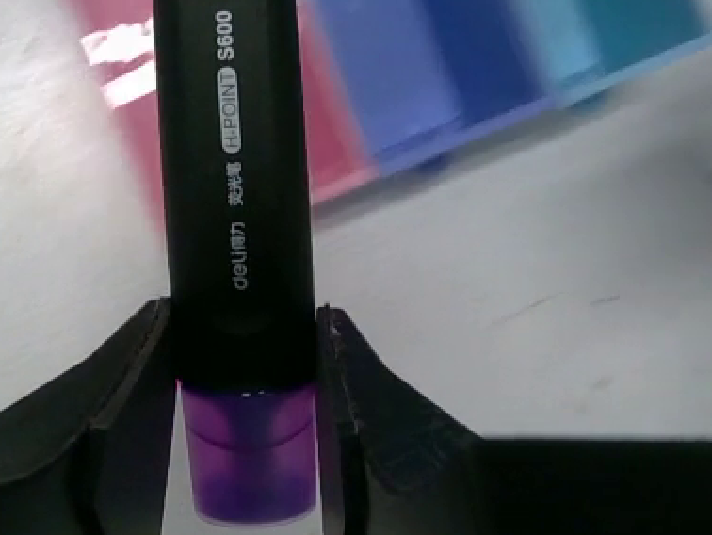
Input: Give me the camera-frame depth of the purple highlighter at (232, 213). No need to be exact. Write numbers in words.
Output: thirteen centimetres
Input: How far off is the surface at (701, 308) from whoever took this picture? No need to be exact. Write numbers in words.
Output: thirty-nine centimetres
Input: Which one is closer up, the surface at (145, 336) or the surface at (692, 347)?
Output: the surface at (145, 336)
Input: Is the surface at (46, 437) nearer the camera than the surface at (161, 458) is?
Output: yes
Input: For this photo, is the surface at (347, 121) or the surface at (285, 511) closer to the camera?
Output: the surface at (285, 511)
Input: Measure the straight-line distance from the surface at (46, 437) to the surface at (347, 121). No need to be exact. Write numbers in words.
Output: nineteen centimetres
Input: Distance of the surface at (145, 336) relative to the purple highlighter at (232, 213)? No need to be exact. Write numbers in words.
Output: three centimetres
